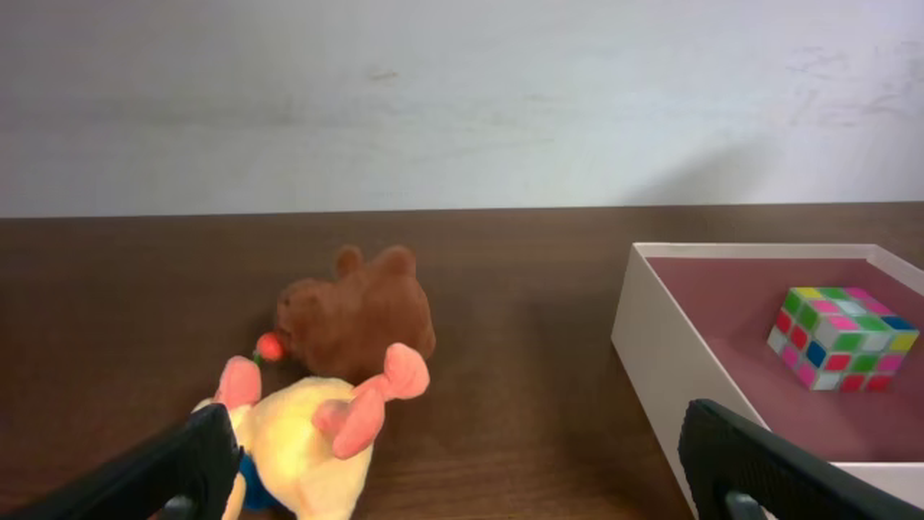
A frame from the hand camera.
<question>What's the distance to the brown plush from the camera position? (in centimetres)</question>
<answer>32.4 cm</answer>
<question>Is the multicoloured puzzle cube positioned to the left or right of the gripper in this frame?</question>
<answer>right</answer>
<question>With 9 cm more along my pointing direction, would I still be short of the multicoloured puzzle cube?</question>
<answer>yes</answer>
